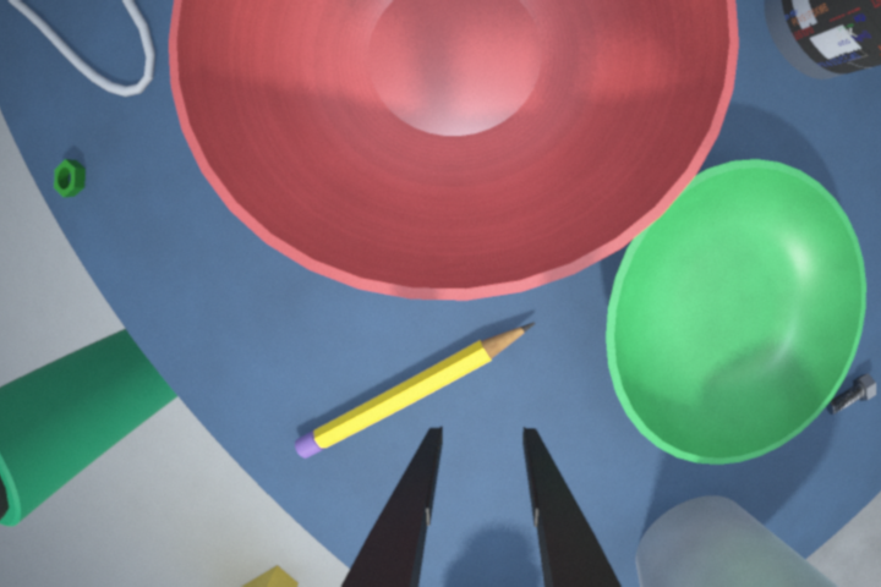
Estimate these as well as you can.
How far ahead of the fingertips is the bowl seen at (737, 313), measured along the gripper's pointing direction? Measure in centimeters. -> About 6.0 centimeters.
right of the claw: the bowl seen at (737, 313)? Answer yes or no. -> yes
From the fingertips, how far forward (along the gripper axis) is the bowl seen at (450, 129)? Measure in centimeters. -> 5.8 centimeters more.
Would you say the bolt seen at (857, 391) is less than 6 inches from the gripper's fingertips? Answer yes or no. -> no
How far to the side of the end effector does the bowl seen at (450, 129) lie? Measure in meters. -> Should be 0.012 meters left.
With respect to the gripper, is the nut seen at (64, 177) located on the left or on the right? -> The nut seen at (64, 177)? left.
